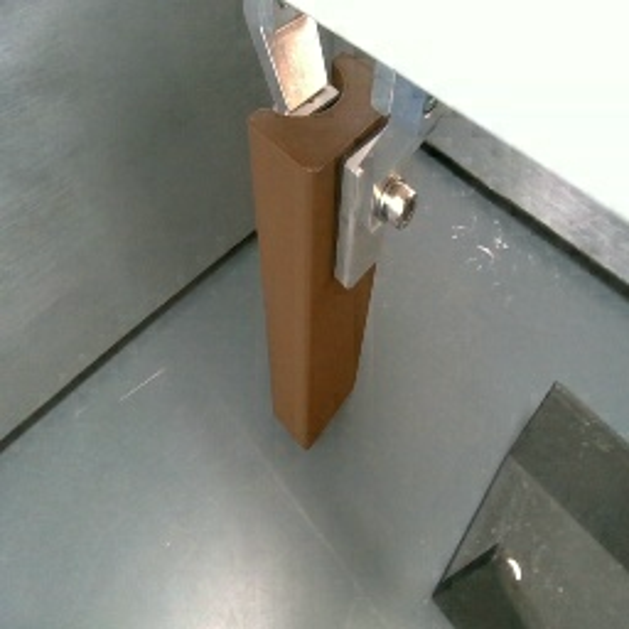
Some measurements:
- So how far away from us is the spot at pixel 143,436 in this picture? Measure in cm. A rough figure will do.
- The camera is separated from the spot at pixel 143,436 by 23 cm.
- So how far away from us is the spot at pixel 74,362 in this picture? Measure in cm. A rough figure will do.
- The camera is separated from the spot at pixel 74,362 by 24 cm.
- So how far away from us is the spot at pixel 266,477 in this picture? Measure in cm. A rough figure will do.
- The camera is separated from the spot at pixel 266,477 by 22 cm.
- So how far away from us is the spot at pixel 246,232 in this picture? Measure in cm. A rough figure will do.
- The camera is separated from the spot at pixel 246,232 by 29 cm.
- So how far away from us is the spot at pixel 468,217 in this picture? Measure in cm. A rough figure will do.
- The camera is separated from the spot at pixel 468,217 by 32 cm.
